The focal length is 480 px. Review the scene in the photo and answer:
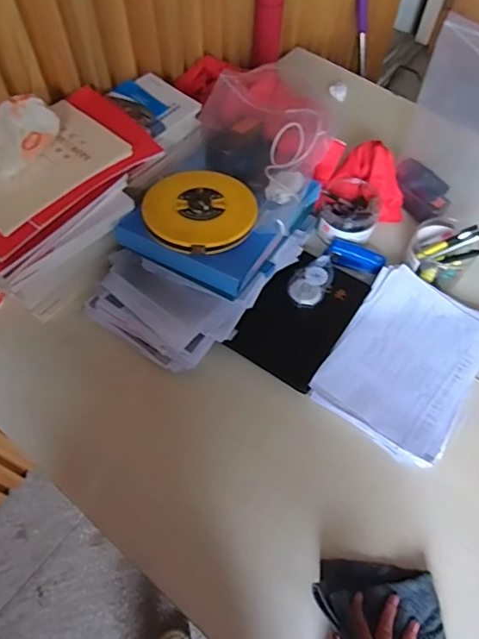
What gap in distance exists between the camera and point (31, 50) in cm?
73.8

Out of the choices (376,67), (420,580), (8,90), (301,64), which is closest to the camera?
(420,580)

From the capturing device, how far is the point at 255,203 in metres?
0.82

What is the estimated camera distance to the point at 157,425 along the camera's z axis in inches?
31.56

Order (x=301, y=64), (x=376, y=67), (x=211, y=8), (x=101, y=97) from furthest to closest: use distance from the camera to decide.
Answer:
(x=376, y=67) > (x=301, y=64) > (x=211, y=8) > (x=101, y=97)

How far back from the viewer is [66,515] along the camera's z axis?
1.44 meters

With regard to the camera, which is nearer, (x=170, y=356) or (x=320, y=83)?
(x=170, y=356)

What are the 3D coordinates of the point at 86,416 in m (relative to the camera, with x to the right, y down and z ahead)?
(-0.260, 0.164, 0.811)

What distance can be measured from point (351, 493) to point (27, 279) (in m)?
0.60

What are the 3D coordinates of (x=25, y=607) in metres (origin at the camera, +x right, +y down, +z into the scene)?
(-0.596, 0.801, 1.318)

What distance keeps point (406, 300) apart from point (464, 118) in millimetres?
357

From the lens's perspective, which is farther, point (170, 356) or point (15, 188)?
point (170, 356)

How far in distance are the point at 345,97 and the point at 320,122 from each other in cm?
31.4

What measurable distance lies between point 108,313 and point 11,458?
791 mm

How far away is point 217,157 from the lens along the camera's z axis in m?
0.90

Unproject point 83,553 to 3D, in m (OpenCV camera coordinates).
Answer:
(-0.456, 0.685, 1.394)

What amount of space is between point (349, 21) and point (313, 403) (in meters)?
1.29

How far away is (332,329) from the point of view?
86.1cm

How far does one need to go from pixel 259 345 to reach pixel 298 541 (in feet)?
1.04

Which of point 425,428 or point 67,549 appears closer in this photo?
point 425,428

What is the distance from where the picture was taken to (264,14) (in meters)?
1.09

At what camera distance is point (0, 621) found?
50.90 inches

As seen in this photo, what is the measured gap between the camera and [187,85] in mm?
1030
